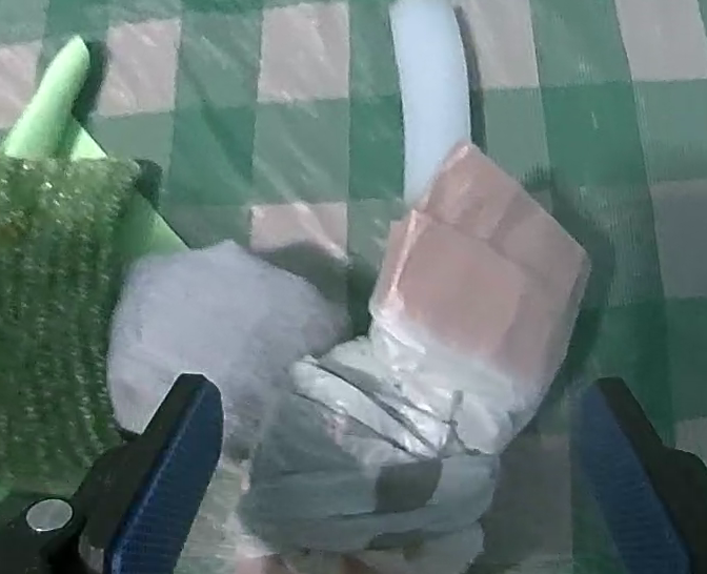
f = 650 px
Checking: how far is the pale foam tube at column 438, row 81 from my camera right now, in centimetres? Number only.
18.0
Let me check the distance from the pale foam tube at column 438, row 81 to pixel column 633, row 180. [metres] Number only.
0.065
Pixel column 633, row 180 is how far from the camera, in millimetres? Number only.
175
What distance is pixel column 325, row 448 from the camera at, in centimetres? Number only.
12.6
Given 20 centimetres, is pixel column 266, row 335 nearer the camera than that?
Yep.
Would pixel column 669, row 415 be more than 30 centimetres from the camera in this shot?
Nope.
